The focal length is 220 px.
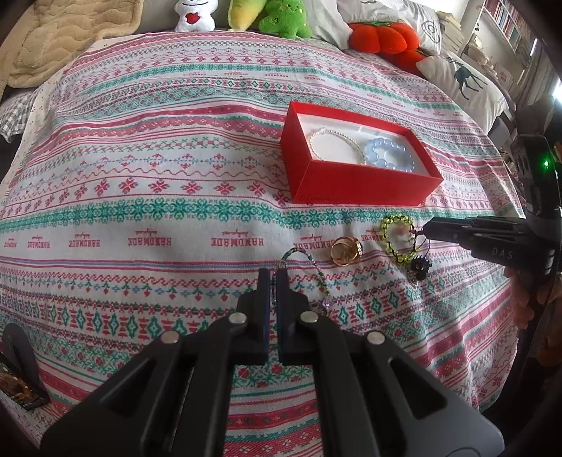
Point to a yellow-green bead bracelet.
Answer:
(398, 234)

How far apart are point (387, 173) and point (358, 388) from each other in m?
0.179

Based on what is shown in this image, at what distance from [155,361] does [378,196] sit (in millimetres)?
225

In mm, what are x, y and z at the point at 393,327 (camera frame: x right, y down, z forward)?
(104, 91, 148)

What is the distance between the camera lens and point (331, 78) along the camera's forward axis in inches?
13.31

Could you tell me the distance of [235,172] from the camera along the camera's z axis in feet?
0.629

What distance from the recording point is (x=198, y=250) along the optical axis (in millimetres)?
150

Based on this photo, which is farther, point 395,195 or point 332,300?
point 395,195

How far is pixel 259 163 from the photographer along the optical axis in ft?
0.663

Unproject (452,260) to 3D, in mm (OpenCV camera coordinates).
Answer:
(234, 50, 203)

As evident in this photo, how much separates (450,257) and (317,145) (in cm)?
22.1

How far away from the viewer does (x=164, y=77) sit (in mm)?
269

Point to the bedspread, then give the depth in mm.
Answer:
(157,175), 167 mm

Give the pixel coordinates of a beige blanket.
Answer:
[53,35]

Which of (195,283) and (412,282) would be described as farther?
(412,282)

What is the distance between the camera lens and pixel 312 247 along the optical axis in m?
0.185

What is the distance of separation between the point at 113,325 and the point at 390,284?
0.745 feet

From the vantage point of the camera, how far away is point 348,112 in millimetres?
212

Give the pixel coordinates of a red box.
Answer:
(365,184)

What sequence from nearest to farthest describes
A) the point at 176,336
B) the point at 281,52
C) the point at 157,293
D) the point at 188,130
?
the point at 176,336, the point at 157,293, the point at 188,130, the point at 281,52

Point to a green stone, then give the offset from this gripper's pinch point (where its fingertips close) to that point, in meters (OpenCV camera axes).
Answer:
(346,250), offset (0.068, -0.009, 0.056)

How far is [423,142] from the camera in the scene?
312 mm

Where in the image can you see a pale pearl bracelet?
[334, 143]
